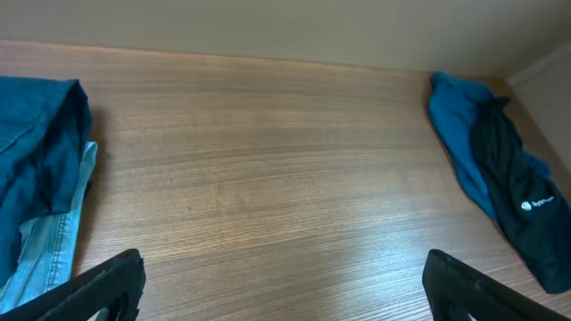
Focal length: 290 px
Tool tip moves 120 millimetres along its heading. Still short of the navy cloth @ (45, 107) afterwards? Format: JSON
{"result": true}
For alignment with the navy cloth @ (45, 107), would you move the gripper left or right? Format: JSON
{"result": "left"}
